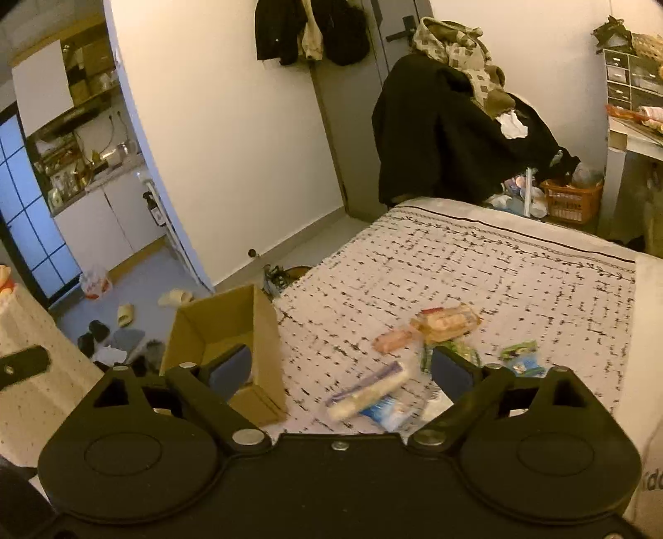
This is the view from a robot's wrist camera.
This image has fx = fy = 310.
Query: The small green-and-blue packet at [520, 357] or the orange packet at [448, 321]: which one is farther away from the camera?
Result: The orange packet lies farther out.
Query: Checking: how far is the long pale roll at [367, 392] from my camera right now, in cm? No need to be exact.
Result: The long pale roll at [367, 392] sits about 35 centimetres away.
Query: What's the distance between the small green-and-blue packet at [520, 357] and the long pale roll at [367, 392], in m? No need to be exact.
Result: The distance is about 0.20 metres.
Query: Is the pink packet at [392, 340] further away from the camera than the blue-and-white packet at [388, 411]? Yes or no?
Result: yes
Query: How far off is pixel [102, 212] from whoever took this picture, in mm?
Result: Close to 1863 millimetres.
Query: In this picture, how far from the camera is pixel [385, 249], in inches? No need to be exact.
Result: Close to 25 inches.
